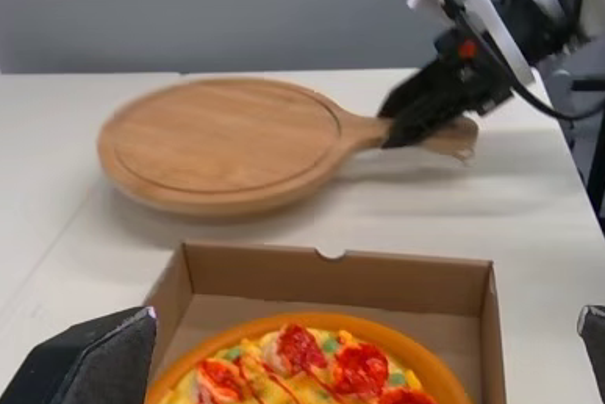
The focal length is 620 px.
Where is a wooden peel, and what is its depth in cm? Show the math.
Position in the image: (239, 146)
Edges: (99, 147), (377, 147)
Apparent size = 377 - 99 = 278 px
Physical size: about 22.5 cm
Depth = focal length * physical size / apparent size = 620 * 22.5 / 278 = 50.2 cm
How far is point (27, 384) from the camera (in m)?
0.069
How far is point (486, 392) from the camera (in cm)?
32.0
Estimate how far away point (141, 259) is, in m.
0.453
